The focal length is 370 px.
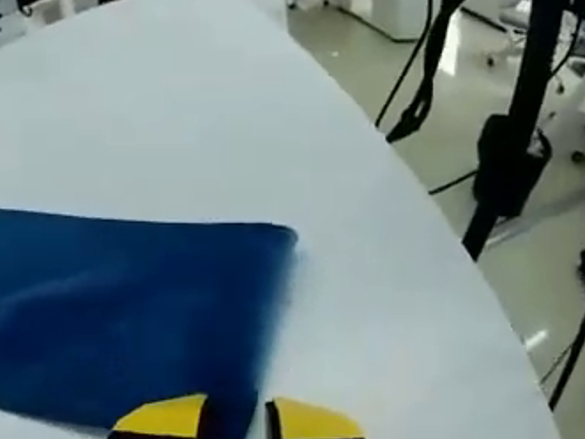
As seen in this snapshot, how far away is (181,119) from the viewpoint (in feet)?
0.91

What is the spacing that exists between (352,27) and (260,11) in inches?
103.17

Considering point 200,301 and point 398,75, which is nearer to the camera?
point 200,301

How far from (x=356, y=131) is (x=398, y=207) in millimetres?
76

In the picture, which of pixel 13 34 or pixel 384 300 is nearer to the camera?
pixel 384 300

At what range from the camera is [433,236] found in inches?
7.20

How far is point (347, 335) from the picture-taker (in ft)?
0.48

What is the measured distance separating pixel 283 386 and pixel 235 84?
0.865 ft

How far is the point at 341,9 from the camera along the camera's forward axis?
305.0 cm

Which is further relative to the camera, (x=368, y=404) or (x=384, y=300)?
(x=384, y=300)

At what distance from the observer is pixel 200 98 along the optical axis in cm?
30.1

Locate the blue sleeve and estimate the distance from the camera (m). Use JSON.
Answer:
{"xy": [94, 296], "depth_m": 0.157}

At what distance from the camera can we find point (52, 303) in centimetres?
15.2

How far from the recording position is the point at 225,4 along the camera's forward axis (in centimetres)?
55.4

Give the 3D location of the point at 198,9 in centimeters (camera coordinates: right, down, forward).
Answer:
(-14.6, -35.7, 54.9)

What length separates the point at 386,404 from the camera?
0.412ft

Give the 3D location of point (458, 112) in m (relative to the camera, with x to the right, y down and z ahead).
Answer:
(0.886, -0.549, 1.774)

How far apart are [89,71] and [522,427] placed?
51.9 centimetres
